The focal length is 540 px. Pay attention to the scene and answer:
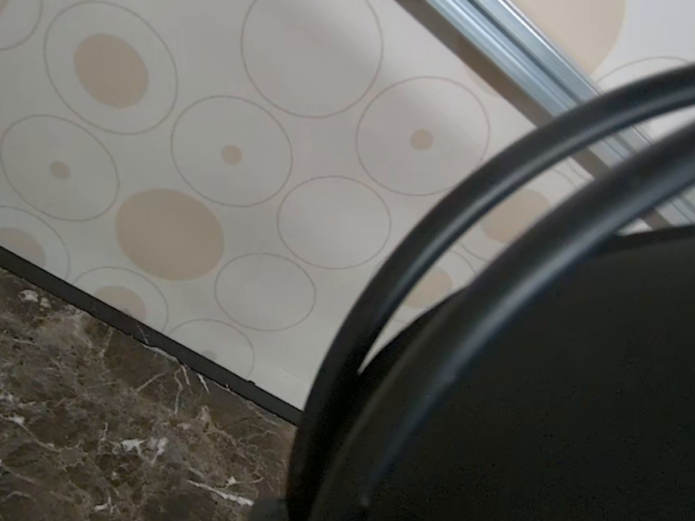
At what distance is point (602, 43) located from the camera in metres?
0.380

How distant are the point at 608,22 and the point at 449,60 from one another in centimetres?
10.4

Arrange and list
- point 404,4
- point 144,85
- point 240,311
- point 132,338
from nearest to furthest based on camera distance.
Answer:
point 404,4, point 144,85, point 132,338, point 240,311

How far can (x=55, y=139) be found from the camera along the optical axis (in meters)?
0.435

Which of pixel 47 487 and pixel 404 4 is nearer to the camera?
pixel 404 4

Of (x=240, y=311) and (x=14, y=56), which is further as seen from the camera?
(x=240, y=311)

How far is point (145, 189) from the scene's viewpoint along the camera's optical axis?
0.470 metres

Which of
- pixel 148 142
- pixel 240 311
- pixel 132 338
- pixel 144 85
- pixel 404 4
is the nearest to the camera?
pixel 404 4

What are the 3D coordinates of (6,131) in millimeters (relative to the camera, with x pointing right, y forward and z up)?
(-293, 430, 103)

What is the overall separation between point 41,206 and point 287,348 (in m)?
0.286

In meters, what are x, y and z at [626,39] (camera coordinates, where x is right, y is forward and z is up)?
(0.187, 0.378, 0.142)

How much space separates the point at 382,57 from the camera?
390 mm

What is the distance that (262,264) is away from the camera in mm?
527

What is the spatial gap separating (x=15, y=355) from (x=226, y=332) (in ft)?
0.688

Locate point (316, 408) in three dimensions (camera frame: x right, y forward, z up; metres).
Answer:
(-0.005, 0.083, -0.021)

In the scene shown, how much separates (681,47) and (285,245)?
0.337 meters

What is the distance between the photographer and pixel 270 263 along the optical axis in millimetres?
527

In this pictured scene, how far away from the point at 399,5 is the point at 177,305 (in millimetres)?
360

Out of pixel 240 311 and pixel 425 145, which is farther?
pixel 240 311

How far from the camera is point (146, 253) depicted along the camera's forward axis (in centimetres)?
51.6

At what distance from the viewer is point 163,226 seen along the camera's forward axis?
0.497 meters

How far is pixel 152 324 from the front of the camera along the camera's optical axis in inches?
22.69

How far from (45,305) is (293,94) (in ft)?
0.971
